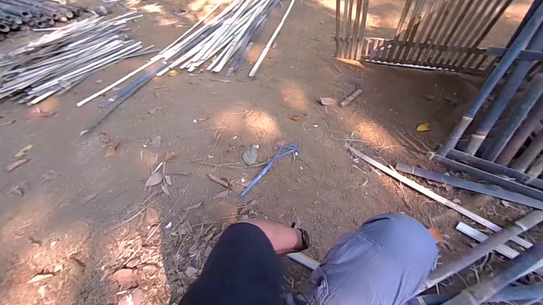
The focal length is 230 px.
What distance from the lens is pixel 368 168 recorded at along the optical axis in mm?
1119

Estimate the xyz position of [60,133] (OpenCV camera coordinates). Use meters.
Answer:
(-1.318, -0.117, 1.433)

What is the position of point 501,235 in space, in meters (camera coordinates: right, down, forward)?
(0.854, 0.309, 0.853)

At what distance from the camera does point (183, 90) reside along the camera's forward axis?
5.504ft

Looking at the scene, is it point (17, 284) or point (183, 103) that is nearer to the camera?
point (17, 284)

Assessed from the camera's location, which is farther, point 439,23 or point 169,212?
point 439,23

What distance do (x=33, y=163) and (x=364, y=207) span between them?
1795 millimetres

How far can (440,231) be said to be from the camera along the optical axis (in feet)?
3.02

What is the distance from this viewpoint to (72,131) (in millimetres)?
1432

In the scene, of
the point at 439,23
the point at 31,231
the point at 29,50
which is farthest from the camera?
the point at 29,50

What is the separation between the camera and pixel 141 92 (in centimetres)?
168.6

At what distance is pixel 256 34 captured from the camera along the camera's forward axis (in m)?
2.12

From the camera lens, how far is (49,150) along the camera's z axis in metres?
1.36

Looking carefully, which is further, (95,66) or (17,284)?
(95,66)

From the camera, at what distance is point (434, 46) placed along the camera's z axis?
145.8cm

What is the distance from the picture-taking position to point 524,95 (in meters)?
0.87

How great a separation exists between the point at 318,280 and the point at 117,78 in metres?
2.06

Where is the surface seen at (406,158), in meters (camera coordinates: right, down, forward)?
(0.691, 0.031, 1.177)

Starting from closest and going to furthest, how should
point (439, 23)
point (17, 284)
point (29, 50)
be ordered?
point (17, 284) → point (439, 23) → point (29, 50)

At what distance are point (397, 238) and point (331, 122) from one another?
3.231 feet

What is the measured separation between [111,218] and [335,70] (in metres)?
1.63

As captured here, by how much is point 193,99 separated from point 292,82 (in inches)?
27.75

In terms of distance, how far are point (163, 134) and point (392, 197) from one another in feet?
4.20
